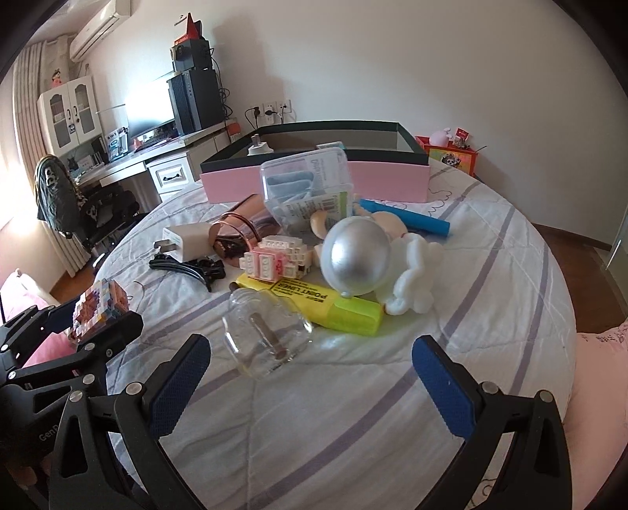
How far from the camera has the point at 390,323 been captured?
5.52 inches

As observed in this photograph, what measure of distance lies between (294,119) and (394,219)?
138.0 centimetres

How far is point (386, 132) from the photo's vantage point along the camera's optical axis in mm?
398

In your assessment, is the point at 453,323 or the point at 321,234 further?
the point at 321,234

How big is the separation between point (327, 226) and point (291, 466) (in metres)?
0.150

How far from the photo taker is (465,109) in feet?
3.178

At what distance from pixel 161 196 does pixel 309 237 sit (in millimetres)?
1299

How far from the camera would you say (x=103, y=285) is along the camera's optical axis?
0.407 feet

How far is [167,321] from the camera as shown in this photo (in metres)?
0.156

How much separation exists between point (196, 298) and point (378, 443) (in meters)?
0.158

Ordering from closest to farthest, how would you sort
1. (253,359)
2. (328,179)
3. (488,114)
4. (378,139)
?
(253,359) → (328,179) → (378,139) → (488,114)

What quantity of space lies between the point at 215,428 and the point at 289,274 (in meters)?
0.106

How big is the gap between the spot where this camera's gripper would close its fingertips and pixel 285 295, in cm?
3.4

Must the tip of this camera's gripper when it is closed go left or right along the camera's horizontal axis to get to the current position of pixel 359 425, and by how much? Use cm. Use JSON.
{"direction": "right", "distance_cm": 2.3}

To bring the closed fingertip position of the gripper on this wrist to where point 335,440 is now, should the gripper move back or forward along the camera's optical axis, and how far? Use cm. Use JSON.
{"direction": "back", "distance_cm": 3.7}

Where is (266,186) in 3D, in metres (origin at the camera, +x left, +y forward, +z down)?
(0.029, 0.153, -0.055)

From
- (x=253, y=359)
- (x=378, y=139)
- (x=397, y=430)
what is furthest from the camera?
(x=378, y=139)

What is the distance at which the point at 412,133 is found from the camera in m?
1.168

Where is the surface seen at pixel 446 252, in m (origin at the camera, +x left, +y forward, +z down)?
(-0.116, 0.182, -0.014)

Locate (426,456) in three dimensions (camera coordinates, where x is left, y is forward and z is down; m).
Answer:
(-0.054, 0.077, 0.087)

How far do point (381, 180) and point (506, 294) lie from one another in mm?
175

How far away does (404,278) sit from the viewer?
4.77 inches

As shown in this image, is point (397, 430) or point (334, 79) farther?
point (334, 79)

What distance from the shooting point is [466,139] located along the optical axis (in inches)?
41.35

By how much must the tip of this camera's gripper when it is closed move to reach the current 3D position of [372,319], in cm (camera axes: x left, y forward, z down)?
(-3.4, 0.2, -0.8)

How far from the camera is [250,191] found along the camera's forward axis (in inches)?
11.30

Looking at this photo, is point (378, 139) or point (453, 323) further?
point (378, 139)
